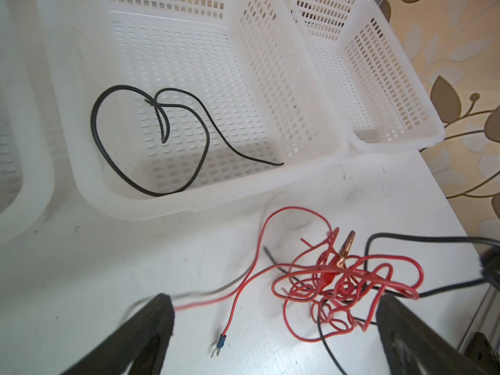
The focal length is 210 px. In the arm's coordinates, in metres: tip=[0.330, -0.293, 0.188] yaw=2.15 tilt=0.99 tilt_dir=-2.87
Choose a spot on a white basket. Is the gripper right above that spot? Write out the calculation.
White basket: at (227, 50)
Going straight down, the gripper lands at: (208, 302)
Gap right in the image ≈ -0.021 m (as if seen from straight overhead; perspective puts the point's pixel right of the landing spot)
Gap up in the image ≈ 0.365 m
Image right, in the arm's axes = (cos(yaw), sin(yaw)) = (cos(2.15), sin(2.15)) = (-0.547, 0.837)
Image up, in the arm's axes = (-sin(yaw), cos(yaw)) = (-0.837, -0.547)
Move = gap right × image right + gap up × image up = -0.021 × (-0.547, 0.837) + 0.365 × (-0.837, -0.547) = (-0.294, -0.217) m
Target = tip + move = (0.330, -0.293) + (-0.294, -0.217) = (0.036, -0.510) m
Length of the move = √((-0.294)² + (-0.217)²) = 0.365 m
Lined up (within 0.02 m)? 0.365 ≥ 0.02, so no
